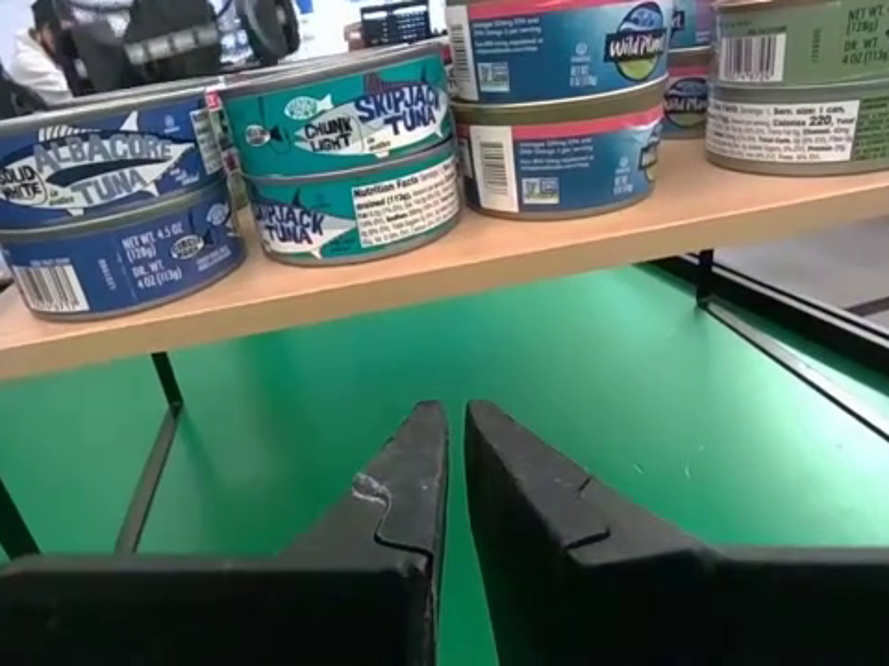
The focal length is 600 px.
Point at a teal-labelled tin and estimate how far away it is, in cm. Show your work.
Position in the image: (350, 215)
Edges: (258, 227), (456, 191)
Size in the image = √((456 − 258)² + (227 − 191)²) = 201 px
Real size ≈ 7.9 cm
Distance = focal length × real size ÷ size in the image = 600 × 7.9 ÷ 201 = 23.6 cm
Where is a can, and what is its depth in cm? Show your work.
Position in the image: (562, 156)
Edges: (560, 103), (573, 217)
Size in the image = √((573 − 560)² + (217 − 103)²) = 115 px
Real size ≈ 4.3 cm
Distance = focal length × real size ÷ size in the image = 600 × 4.3 ÷ 115 = 22.4 cm
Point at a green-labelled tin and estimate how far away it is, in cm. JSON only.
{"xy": [795, 43], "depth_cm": 22.3}
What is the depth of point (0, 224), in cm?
19.8
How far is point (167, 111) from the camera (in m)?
0.198
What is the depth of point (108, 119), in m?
0.186
